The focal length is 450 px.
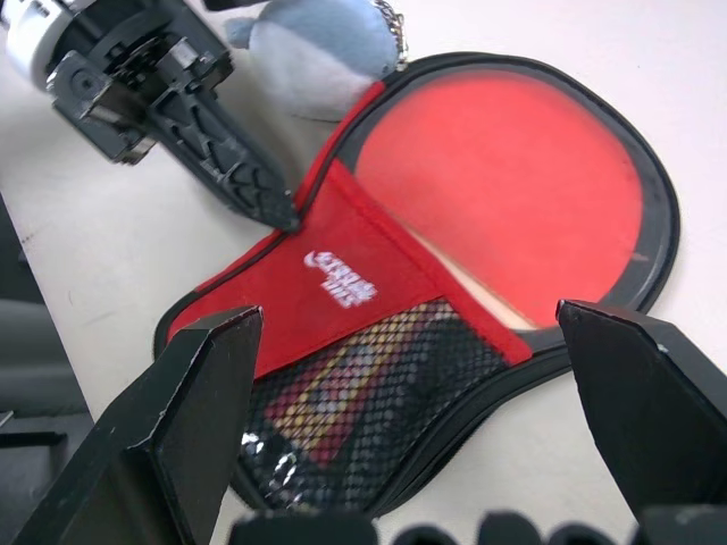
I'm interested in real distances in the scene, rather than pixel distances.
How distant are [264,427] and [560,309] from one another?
12.4 cm

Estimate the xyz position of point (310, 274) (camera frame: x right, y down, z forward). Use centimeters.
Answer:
(-2.1, 0.1, 20.3)

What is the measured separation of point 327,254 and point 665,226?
0.16 meters

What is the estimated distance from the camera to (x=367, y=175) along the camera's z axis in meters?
0.23

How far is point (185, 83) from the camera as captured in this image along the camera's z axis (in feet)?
0.56

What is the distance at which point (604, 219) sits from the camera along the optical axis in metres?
0.21

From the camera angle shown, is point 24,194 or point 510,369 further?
point 24,194

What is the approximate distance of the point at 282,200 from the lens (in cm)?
19.4

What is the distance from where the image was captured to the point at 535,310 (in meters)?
0.20

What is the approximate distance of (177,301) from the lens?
8.34 inches

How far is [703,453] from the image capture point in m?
0.06

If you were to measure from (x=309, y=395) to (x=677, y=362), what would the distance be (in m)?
0.14

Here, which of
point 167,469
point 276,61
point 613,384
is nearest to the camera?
point 167,469

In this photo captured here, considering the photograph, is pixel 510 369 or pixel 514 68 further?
pixel 514 68

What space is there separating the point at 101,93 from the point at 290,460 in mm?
150

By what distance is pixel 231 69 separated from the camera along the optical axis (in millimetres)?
187

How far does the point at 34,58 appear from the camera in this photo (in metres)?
0.15

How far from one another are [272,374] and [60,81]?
0.431ft

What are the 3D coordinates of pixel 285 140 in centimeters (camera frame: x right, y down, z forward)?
(-3.9, -7.1, 24.3)

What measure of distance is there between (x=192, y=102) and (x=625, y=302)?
201mm

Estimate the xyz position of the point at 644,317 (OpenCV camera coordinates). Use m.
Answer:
(0.051, 0.008, 0.080)

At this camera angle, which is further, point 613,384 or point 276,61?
point 276,61

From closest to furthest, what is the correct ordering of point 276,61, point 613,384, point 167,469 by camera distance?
point 167,469 < point 613,384 < point 276,61
